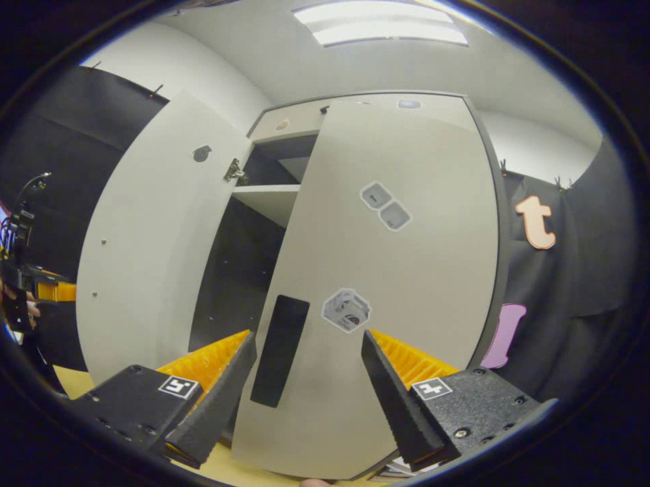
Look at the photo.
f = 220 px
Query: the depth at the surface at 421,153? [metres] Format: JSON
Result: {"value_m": 0.224}
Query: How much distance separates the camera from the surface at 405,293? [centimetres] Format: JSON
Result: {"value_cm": 18.8}
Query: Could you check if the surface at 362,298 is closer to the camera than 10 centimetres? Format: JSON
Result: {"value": false}
